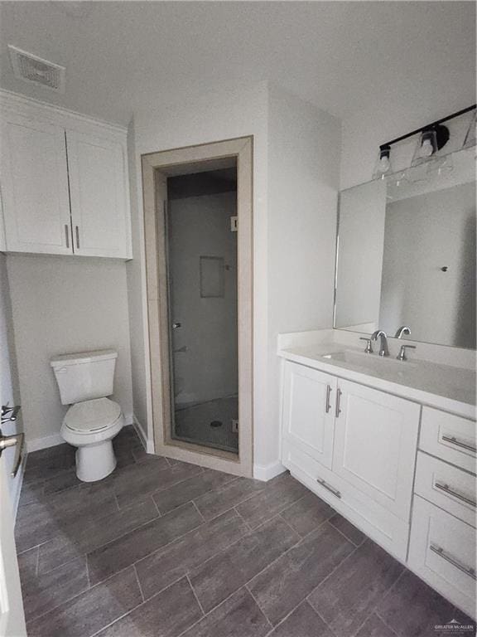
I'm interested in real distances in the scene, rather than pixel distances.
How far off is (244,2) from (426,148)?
1.10 metres

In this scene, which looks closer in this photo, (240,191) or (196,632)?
(196,632)

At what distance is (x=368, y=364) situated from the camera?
168cm

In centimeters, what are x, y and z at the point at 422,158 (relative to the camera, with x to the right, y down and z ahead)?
(101, -88, 149)

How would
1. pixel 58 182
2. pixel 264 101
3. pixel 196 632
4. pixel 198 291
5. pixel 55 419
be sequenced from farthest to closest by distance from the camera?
pixel 198 291
pixel 55 419
pixel 58 182
pixel 264 101
pixel 196 632

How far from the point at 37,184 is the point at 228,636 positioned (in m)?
2.49

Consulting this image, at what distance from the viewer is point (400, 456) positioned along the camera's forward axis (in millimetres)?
1169

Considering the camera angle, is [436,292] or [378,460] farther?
[436,292]

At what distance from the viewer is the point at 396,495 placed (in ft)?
3.90

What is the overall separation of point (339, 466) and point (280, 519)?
1.48ft

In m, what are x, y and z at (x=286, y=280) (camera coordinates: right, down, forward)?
(0.31, -0.24, 1.73)

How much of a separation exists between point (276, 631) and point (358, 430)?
84 centimetres

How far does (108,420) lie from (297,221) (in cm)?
179

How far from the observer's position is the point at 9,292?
1.91 m

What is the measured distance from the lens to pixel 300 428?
1677 millimetres

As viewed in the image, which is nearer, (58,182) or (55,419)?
(58,182)

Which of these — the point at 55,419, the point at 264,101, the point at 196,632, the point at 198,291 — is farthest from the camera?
the point at 198,291

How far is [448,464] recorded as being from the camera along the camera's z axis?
1.03 meters

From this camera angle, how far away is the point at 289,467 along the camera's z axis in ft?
5.80

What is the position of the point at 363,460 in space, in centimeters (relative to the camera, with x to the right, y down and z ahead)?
(61, 69, 132)

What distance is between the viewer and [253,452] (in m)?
1.81

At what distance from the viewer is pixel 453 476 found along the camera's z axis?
1012 mm

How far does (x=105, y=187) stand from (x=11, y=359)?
1.36 m
